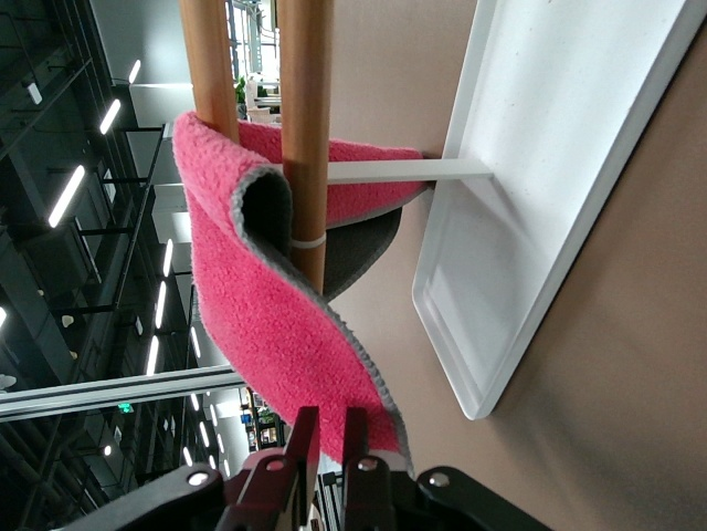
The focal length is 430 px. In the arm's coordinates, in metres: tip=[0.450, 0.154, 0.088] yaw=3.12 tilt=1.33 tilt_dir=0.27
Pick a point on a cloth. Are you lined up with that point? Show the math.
Cloth: at (277, 321)
Where the gripper would land if lowered vertically: (330, 432)
Error right in the image ≈ -0.017 m
Error up in the image ≈ 0.042 m
Image right, in the arm's axes = (cos(yaw), sin(yaw)) = (cos(3.12), sin(3.12)) = (-1.000, 0.022)
Image up, in the arm's axes = (-sin(yaw), cos(yaw)) = (-0.022, -1.000)
Move = error right × image right + error up × image up = -0.017 × (-1.000, 0.022) + 0.042 × (-0.022, -1.000) = (0.016, -0.042) m
Goal = tip + move = (0.450, 0.154) + (0.016, -0.042) = (0.466, 0.112) m
Length of the move = √(0.016² + (-0.042)²) = 0.045 m
Lined up (within 0.02 m)? 0.045 ≥ 0.02, so no
